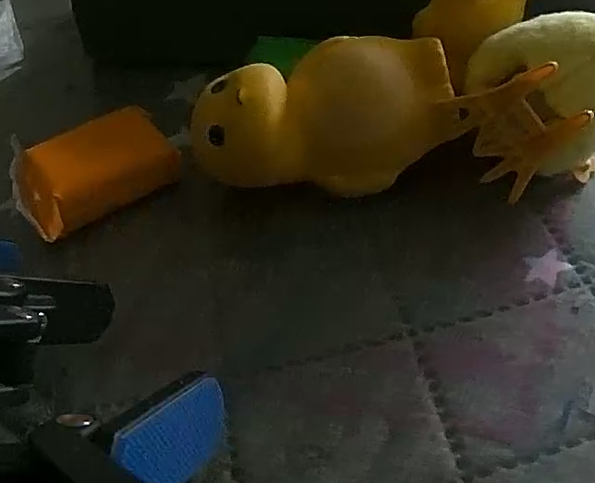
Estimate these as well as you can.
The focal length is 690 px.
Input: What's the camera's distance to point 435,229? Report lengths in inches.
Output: 8.7 inches
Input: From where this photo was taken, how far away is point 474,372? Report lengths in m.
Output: 0.178 meters
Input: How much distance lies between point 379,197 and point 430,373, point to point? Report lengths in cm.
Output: 7.6 centimeters
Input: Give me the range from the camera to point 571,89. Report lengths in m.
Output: 0.212 meters
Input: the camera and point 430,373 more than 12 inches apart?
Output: no
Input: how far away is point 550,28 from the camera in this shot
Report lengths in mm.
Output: 211 millimeters
